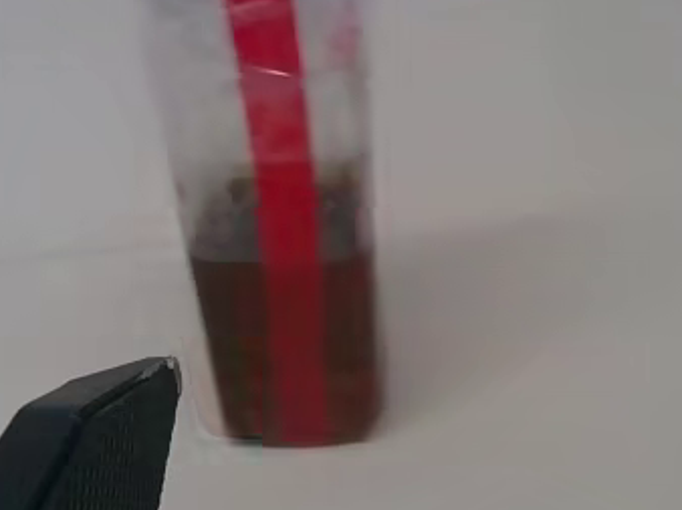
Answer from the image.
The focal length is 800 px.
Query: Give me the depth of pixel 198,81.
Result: Somewhere near 15.5 cm.
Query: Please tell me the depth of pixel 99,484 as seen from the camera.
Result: 7.5 cm, roughly.
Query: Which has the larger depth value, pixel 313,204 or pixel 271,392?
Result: Pixel 271,392 is farther.
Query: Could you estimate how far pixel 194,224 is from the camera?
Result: Close to 17.3 cm.
